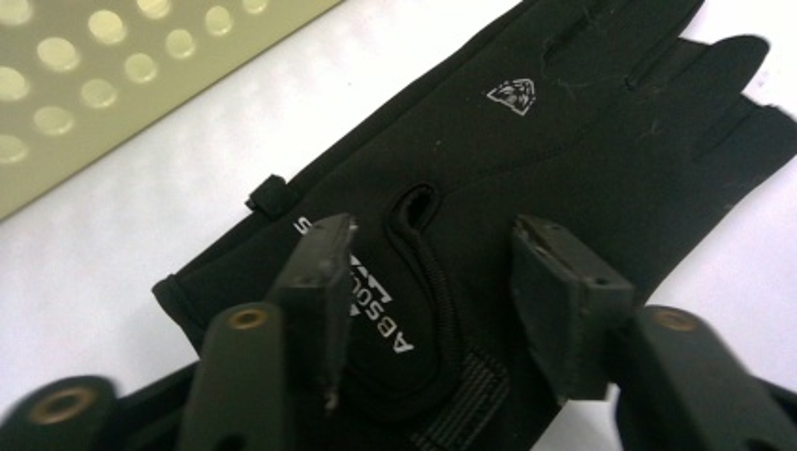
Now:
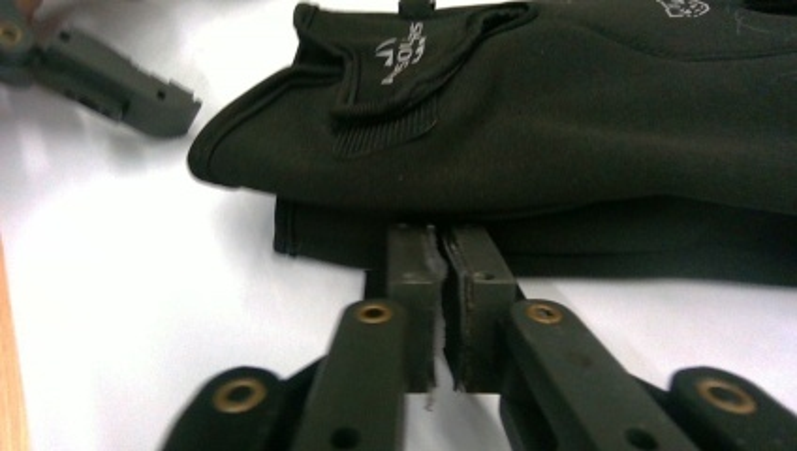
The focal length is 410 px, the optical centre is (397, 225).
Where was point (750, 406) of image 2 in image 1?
on the gripper
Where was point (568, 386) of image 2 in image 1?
on the gripper
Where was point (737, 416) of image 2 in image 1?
on the gripper
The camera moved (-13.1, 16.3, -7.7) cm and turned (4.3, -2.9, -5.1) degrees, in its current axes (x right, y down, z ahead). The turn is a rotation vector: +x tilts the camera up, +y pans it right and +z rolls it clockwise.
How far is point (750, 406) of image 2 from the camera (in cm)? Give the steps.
In image 1: it moves with the camera, so can't triangulate
Estimated depth ~ 5.2 cm
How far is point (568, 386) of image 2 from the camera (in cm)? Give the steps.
In image 1: it moves with the camera, so can't triangulate
Estimated depth ~ 5.3 cm
